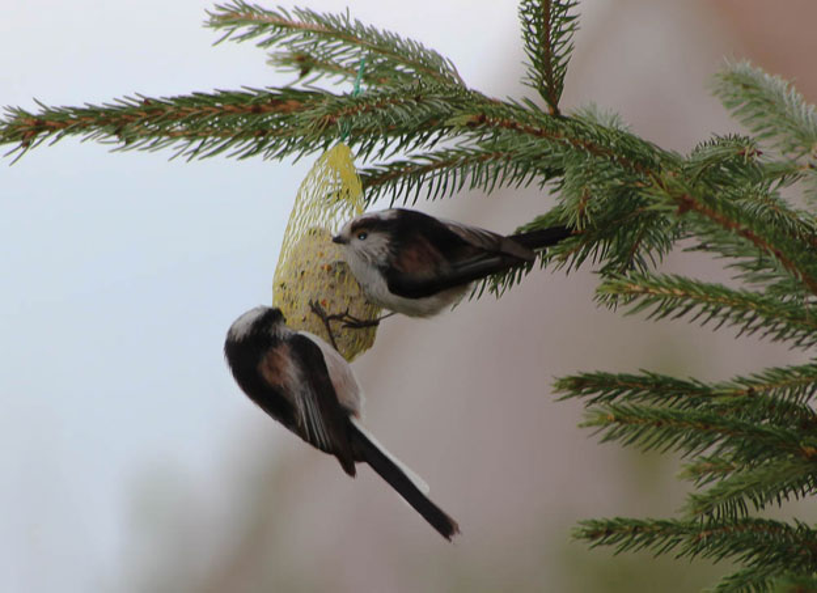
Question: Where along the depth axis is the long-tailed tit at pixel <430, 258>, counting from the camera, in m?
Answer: About 0.624 metres.

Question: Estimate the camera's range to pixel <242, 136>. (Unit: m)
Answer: 0.603 metres, roughly.

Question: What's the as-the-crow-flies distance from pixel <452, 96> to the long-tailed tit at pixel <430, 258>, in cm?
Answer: 7.9 centimetres

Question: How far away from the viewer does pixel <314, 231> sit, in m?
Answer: Roughly 0.682 metres from the viewpoint.

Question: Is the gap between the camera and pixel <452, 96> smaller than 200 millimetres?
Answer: no

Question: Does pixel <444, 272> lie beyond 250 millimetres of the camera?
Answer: yes

